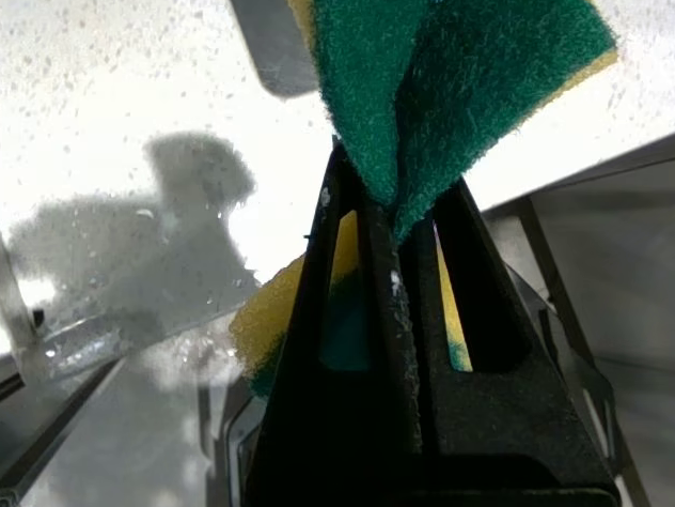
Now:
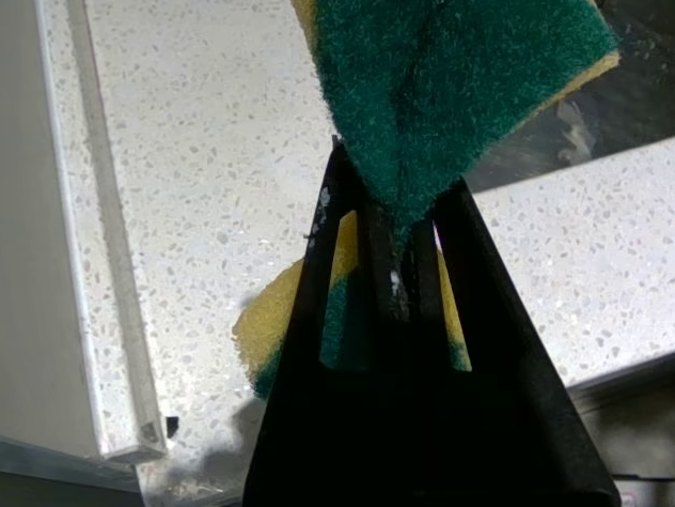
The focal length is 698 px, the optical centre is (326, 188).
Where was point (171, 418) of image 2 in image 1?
[37, 311]
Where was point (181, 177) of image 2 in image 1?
[18, 89]
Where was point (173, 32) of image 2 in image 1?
out of view
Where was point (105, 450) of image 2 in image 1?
out of view
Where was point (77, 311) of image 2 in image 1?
out of view
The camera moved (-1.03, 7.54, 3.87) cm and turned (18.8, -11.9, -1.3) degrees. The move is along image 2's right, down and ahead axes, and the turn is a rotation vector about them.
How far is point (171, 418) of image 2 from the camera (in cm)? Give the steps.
Match in image 1: (37, 311)
Lens distortion: small
Without the rotation = (37, 311) rotated by (-18.8, 11.9, 1.3) degrees = (168, 549)
Parallax in y = 549 - 418 = 131 px
Pixels from centre = 549 - 188 = 361 px
Depth = (focal length × move down - pixels from centre × move ahead) / parallax = (698 × 7.54 - 361 × 3.87) / 131 = (5262.92 - 1397.07) / 131 = 3865.85 / 131 = 29.5 cm
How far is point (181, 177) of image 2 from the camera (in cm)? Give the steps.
Match in image 1: (18, 89)
Lens distortion: small
Without the rotation = (18, 89) rotated by (-18.8, 11.9, 1.3) degrees = (178, 315)
Parallax in y = 315 - 177 = 138 px
Pixels from centre = 315 - 188 = 127 px
Depth = (focal length × move down - pixels from centre × move ahead) / parallax = (698 × 7.54 - 127 × 3.87) / 138 = (5262.92 - 491.49) / 138 = 4771.43 / 138 = 34.6 cm
